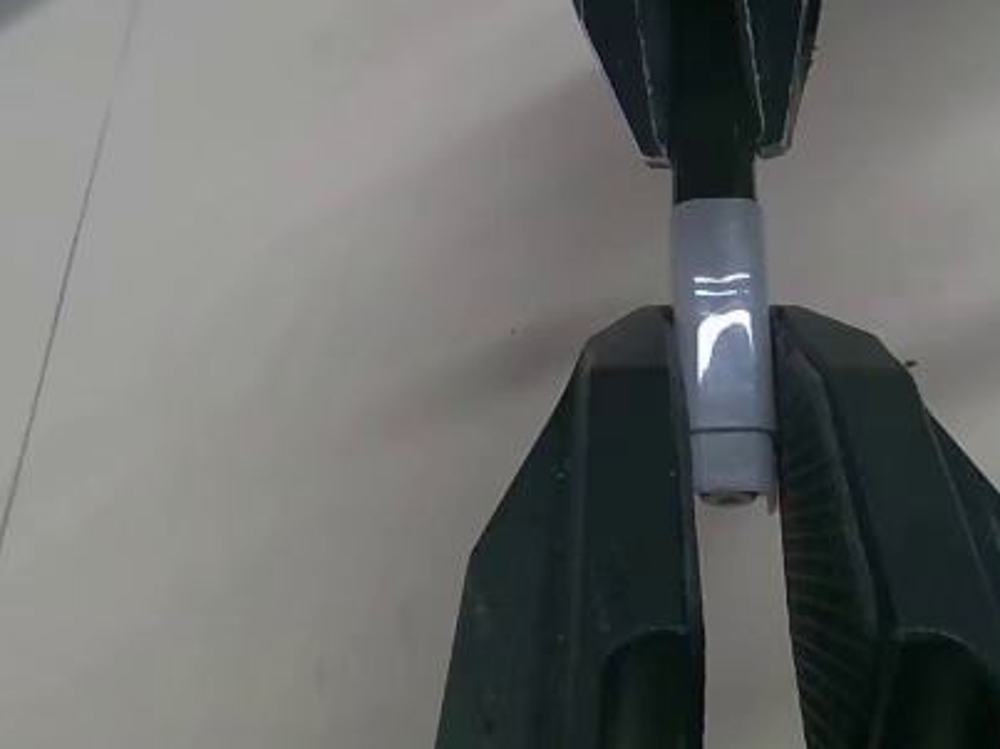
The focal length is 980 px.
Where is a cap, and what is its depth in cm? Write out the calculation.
Position in the image: (718, 345)
Edge pixels: (714, 200), (733, 502)
Size in pixels = sqrt((733 - 714)**2 + (502 - 200)**2) = 303 px
Real size ~ 2.9 cm
Distance from the camera = focal length * real size / size in pixels = 980 * 2.9 / 303 = 9.4 cm
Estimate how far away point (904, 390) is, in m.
0.077
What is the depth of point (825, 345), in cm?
8.6
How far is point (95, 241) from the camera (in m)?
0.334
